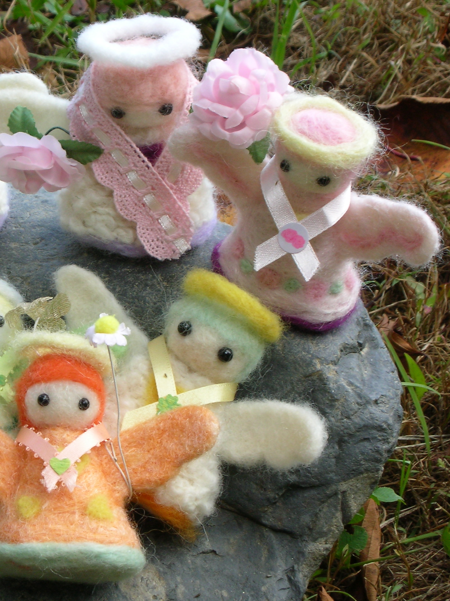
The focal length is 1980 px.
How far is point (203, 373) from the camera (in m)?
0.699
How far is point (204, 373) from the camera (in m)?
0.699
